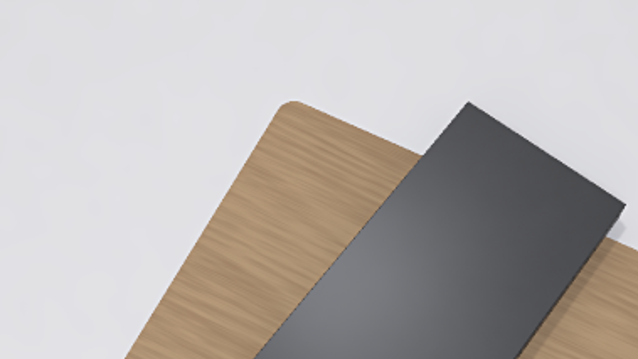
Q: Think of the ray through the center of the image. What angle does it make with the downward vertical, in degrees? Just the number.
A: 25
